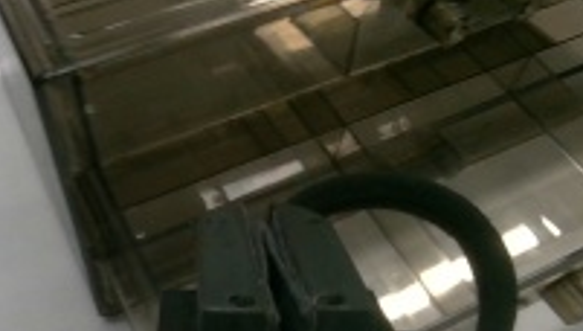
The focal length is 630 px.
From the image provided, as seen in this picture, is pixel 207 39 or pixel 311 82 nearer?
pixel 207 39

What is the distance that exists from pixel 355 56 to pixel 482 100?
0.411 feet

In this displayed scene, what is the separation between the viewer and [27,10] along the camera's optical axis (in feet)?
0.446

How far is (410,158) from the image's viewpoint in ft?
0.845

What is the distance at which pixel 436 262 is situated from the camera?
0.752 feet

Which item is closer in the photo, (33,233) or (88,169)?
(88,169)

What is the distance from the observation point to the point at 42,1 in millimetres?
139

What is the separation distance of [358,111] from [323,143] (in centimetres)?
2.3

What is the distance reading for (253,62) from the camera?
154mm

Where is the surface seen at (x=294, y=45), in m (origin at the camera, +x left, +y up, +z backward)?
(0.000, 0.029, -0.158)

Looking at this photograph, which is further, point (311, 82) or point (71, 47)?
point (311, 82)

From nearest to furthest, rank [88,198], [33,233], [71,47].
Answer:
[71,47], [88,198], [33,233]

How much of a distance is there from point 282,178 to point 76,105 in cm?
12.1

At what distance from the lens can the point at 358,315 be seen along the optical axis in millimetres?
77

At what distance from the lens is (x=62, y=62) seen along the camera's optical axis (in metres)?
0.125

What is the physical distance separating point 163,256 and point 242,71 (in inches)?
3.34

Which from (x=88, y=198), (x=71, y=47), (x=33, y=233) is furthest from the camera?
(x=33, y=233)

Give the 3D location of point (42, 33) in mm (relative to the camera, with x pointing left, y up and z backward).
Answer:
(53, 28, -131)

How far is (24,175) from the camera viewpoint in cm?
23.4

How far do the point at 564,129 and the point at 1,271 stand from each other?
230mm

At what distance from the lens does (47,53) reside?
0.126 meters

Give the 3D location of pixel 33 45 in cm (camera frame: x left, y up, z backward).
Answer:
(5.4, 2.5, -12.8)

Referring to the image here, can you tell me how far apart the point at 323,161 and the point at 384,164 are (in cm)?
2.3
